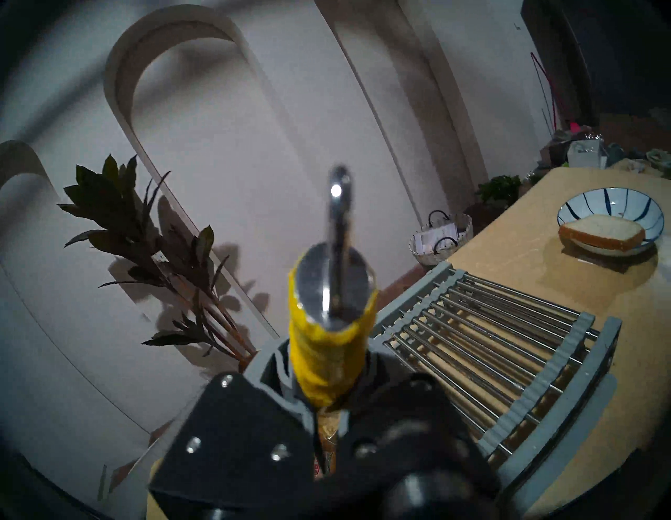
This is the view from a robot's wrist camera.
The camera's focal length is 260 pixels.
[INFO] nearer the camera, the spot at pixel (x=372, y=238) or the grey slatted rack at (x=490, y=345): grey slatted rack at (x=490, y=345)
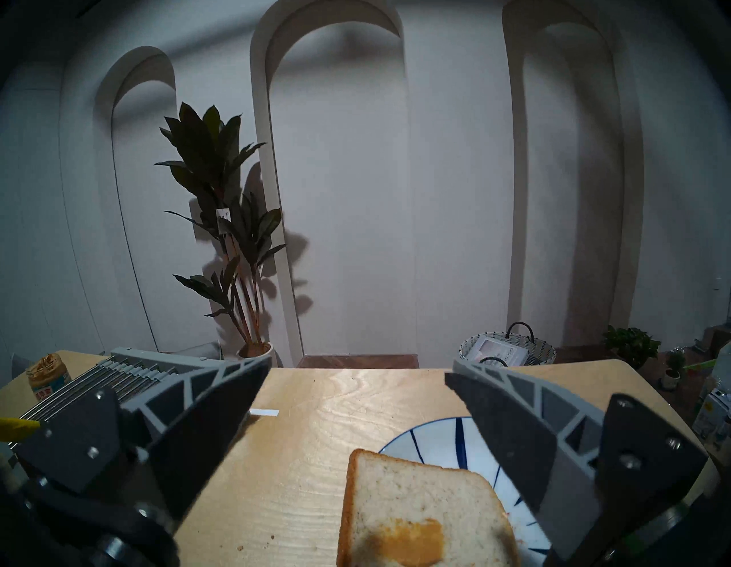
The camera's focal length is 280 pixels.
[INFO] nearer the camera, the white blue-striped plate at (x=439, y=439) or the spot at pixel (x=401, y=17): white blue-striped plate at (x=439, y=439)
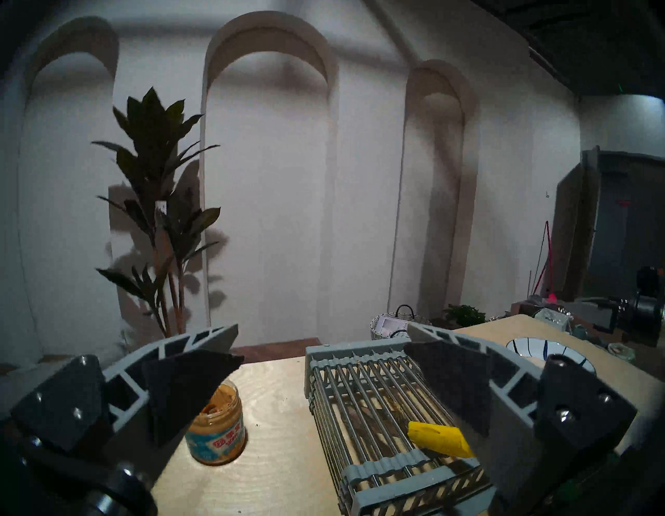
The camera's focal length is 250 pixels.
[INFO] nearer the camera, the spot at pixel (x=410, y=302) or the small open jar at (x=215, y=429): small open jar at (x=215, y=429)
